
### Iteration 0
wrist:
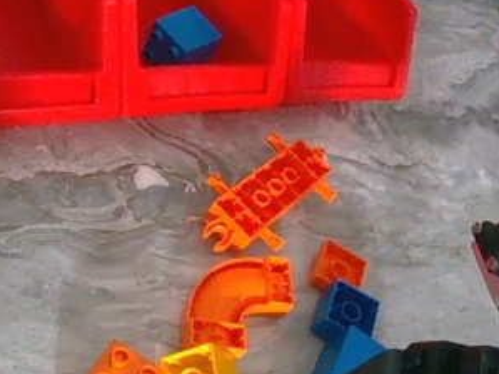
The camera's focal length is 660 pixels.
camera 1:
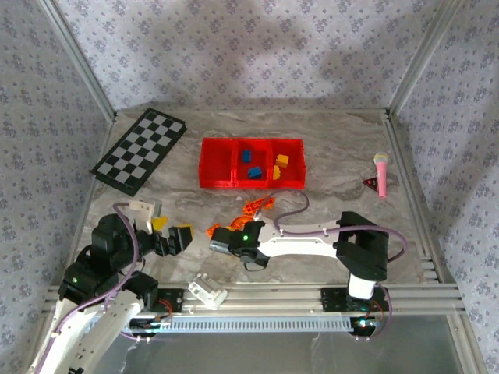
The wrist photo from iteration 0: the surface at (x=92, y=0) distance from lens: 374 mm.

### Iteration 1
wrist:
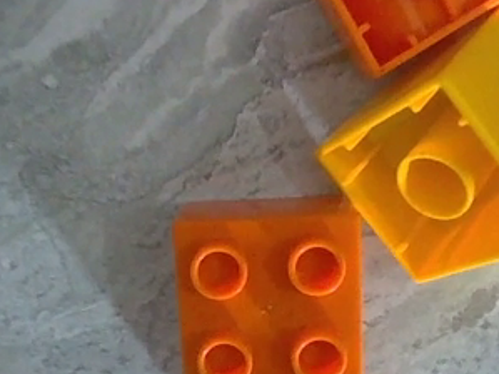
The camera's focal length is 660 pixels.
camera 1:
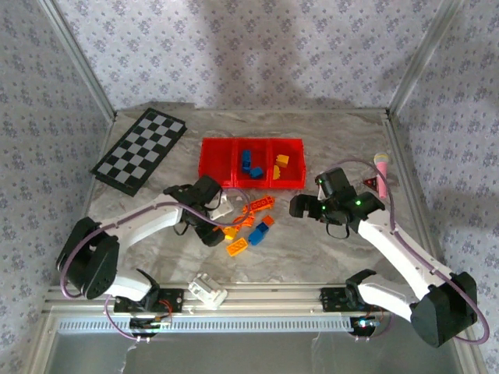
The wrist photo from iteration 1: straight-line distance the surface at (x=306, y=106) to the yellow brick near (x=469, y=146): 34 mm.
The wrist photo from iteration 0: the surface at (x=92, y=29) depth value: 379 mm.
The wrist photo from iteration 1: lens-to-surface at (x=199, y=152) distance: 127 mm.
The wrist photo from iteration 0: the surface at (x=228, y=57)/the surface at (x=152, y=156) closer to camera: The surface at (x=152, y=156).
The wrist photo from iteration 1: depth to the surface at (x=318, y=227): 108 mm.
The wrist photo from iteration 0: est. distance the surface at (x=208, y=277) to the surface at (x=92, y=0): 168 mm.
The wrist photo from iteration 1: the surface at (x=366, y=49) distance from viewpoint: 105 mm.
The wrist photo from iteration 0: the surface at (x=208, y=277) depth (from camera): 369 mm.
